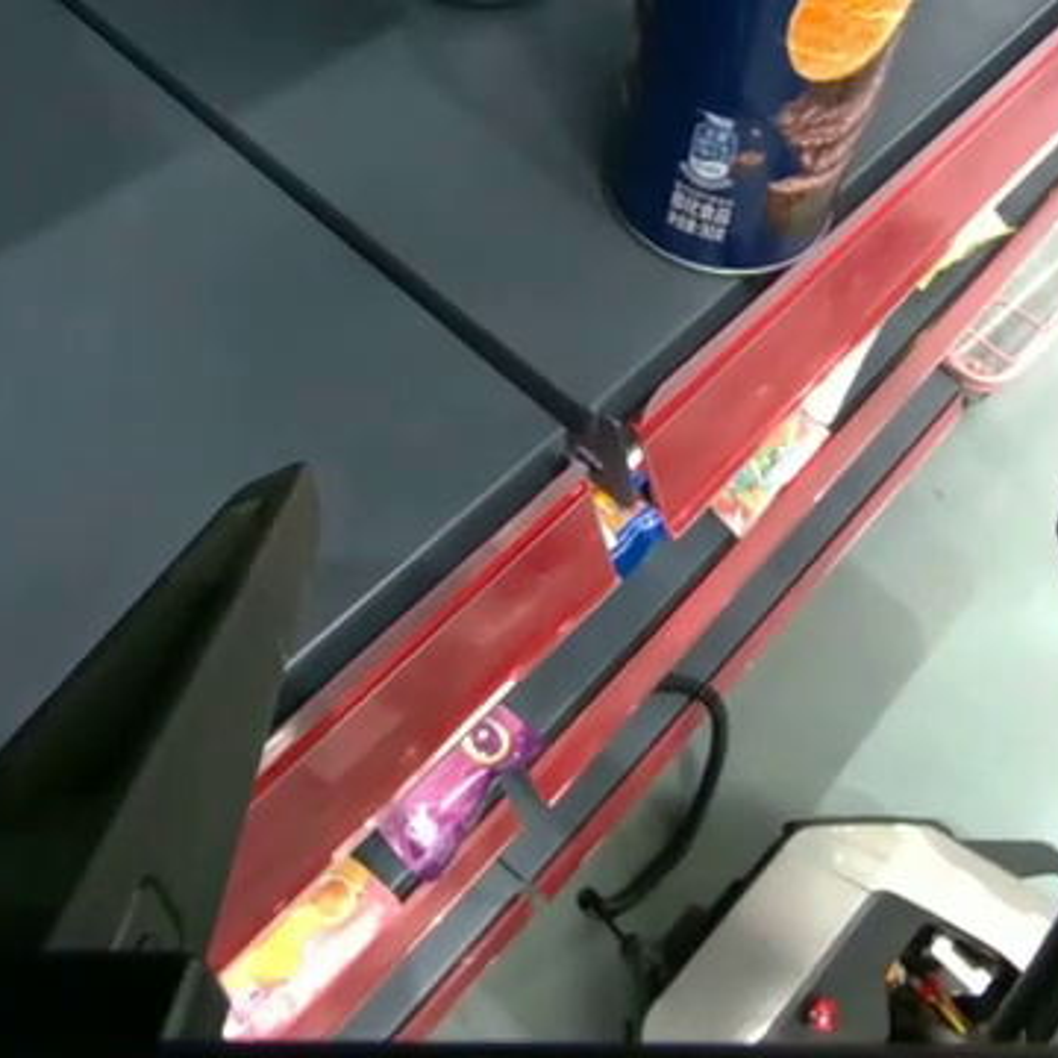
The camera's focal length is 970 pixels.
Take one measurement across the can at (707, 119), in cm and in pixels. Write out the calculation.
Physical size ≈ 5.9 cm
Endpoints: (626, 107), (855, 143)
Size in the image = √((855 − 626)² + (143 − 107)²) = 232 px
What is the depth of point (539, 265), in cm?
26.3
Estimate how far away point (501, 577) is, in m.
0.229
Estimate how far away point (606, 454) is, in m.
0.246
